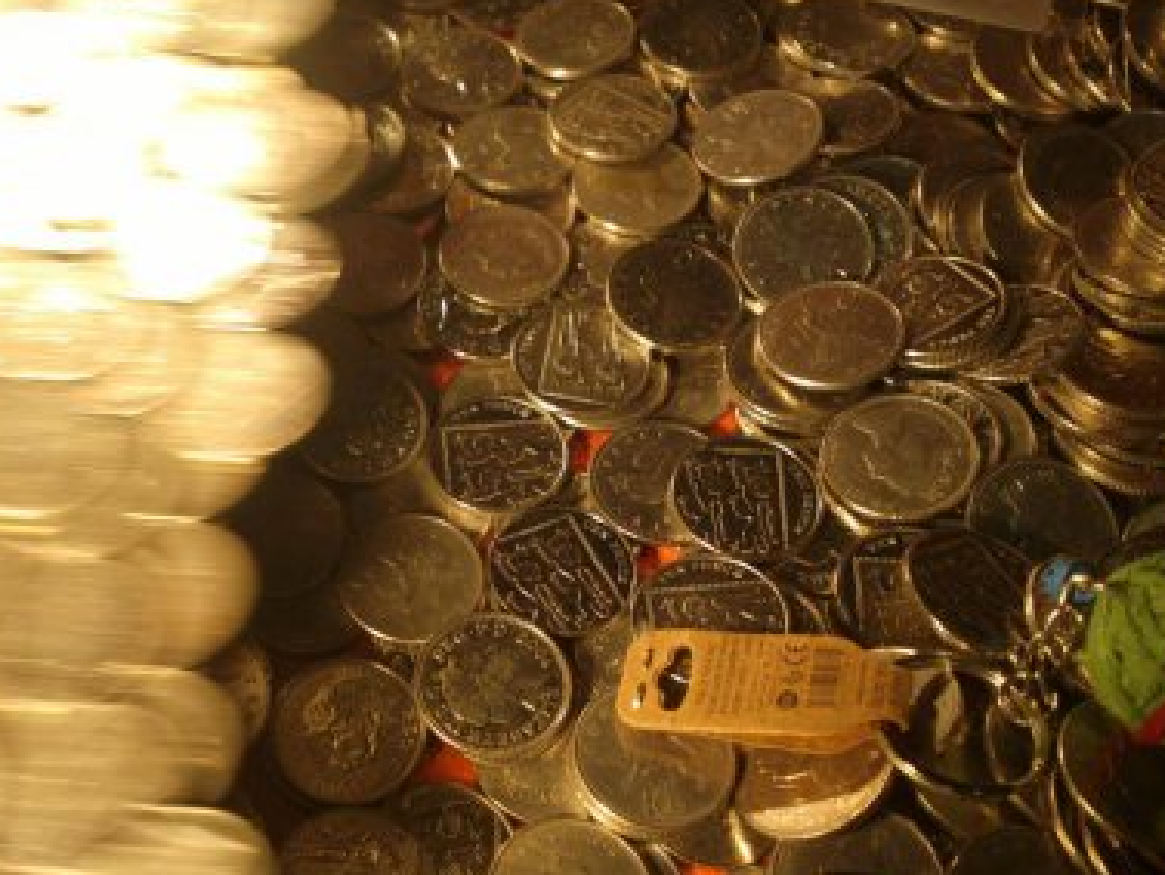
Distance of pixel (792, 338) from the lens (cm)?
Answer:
30.2cm from the camera.
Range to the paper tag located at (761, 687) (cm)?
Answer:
25.9cm or so.
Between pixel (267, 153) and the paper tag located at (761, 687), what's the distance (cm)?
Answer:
Roughly 11.4cm.
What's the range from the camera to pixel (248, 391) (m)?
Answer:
Looks like 0.281m.
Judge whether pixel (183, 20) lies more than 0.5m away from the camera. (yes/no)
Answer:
No
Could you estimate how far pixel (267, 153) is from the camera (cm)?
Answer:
About 30.4cm.
